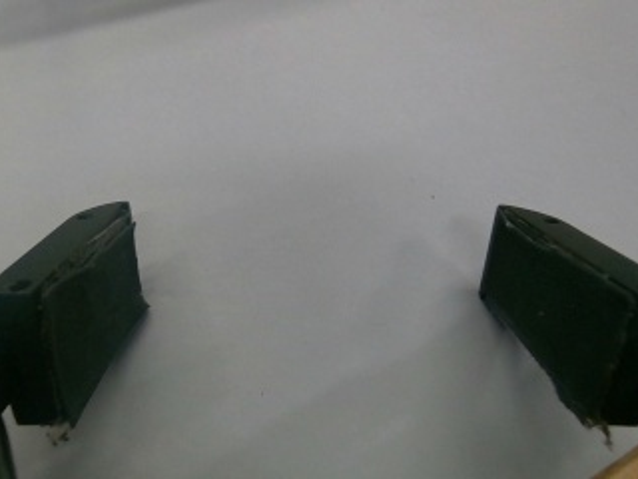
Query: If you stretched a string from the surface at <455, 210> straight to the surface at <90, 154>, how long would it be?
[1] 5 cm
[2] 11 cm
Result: [2] 11 cm
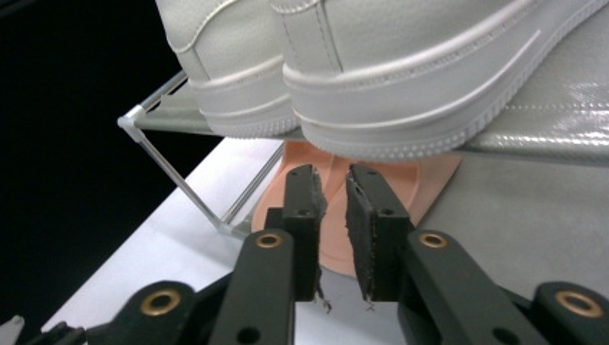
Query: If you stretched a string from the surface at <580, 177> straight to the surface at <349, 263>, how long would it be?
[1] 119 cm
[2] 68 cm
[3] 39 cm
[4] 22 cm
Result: [4] 22 cm
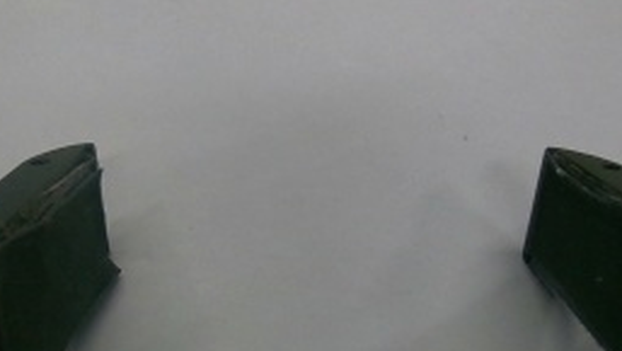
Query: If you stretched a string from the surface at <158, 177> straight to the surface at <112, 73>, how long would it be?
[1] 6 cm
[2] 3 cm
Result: [2] 3 cm
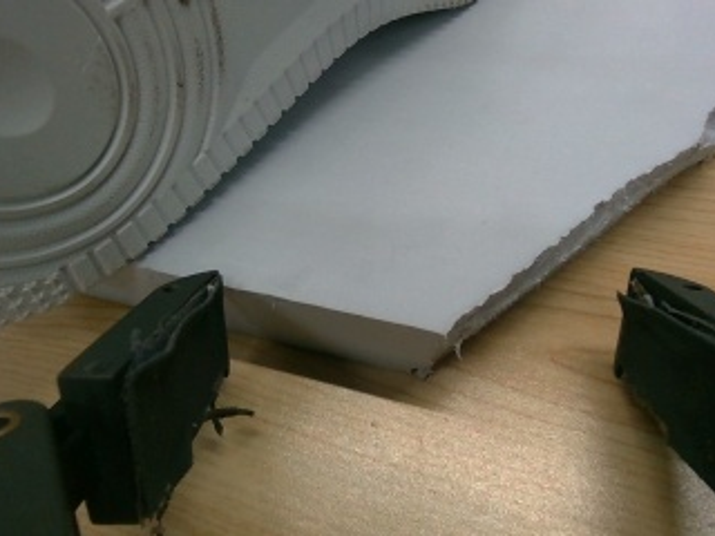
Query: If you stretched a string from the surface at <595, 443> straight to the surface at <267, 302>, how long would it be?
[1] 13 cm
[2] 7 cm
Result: [2] 7 cm
